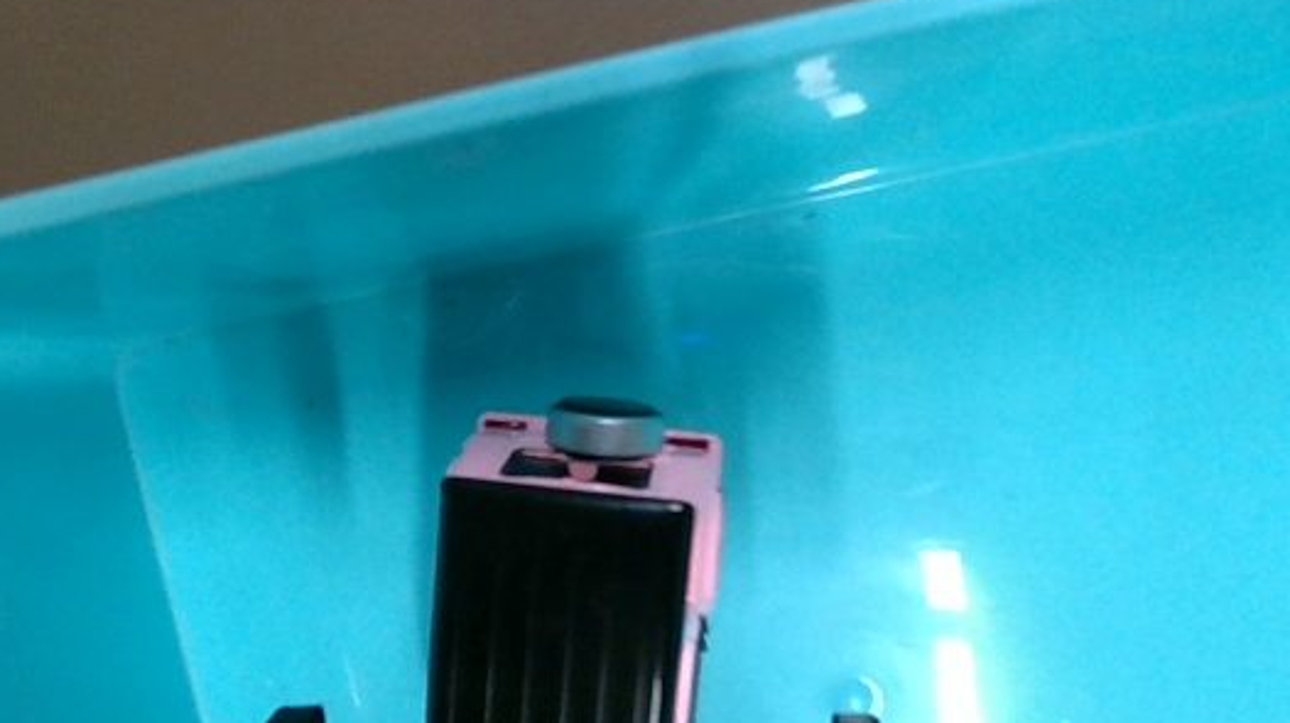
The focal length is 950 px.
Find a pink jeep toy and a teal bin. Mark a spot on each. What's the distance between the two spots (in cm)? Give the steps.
Pink jeep toy: at (580, 515), depth ≈ 14.7 cm
Teal bin: at (1026, 265), depth ≈ 19.5 cm
Gap in the image plane ≈ 9.9 cm
Depth gap = 19.5 − 14.7 = 4.8 cm
Straight-line distance = √(gap in the image plane² + depth gap²) = √(9.9² + 4.8²) = 11.0 cm
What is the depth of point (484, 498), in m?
0.149
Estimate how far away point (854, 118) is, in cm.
14.7
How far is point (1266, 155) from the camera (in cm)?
18.9
